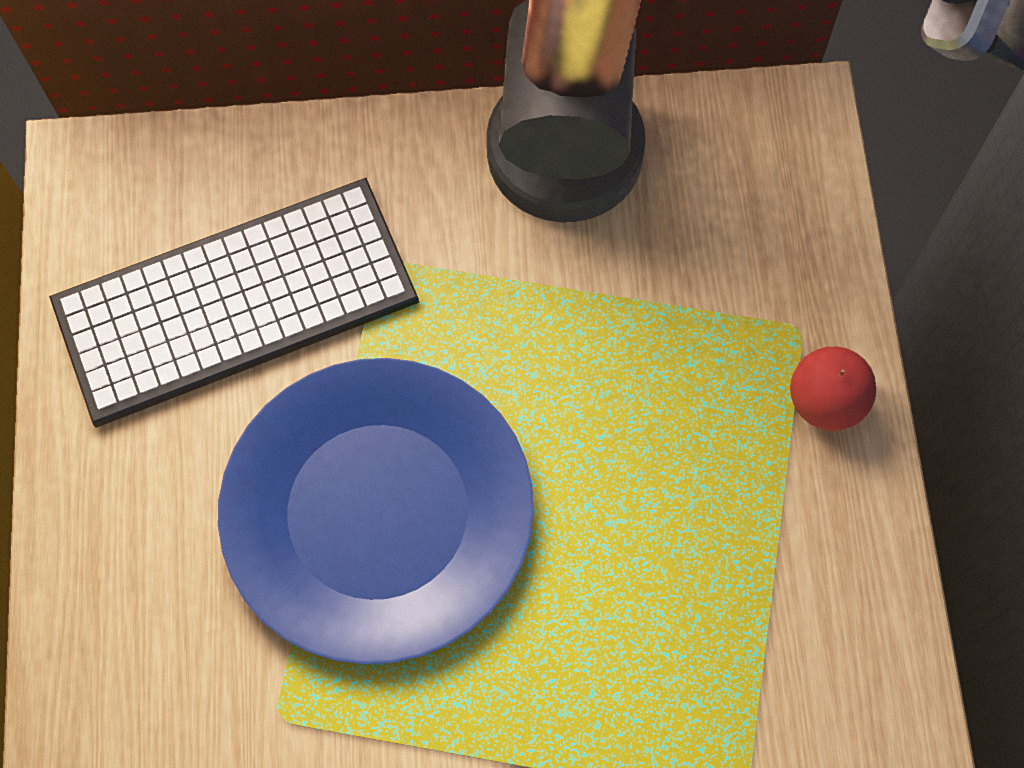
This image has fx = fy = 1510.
The depth of point (871, 517) is 128 cm.
In this image, the depth of the keyboard seen at (231, 301) is roughly 133 cm.
The plate seen at (375, 510) and point (564, 209) are 32 cm apart.
The distance from the camera to the plate seen at (375, 510) is 128 cm.
From the lens, point (367, 457) is about 129 cm away.
The z-distance from the camera to point (226, 232) is 136 cm.
The estimated depth of point (546, 644) from the camera is 124 cm.
